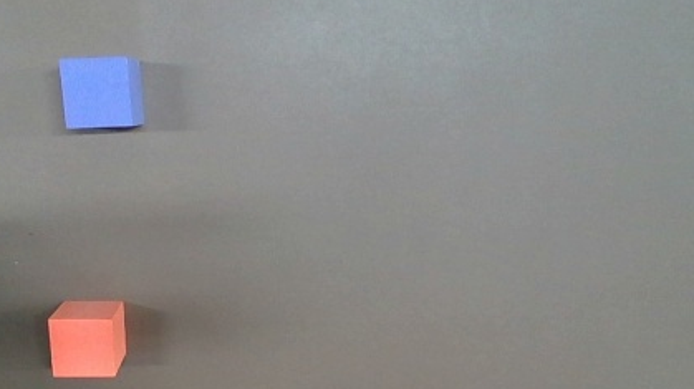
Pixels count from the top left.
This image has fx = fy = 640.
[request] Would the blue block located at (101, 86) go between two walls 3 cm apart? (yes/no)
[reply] No.
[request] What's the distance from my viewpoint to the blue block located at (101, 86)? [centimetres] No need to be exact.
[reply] 56 cm.
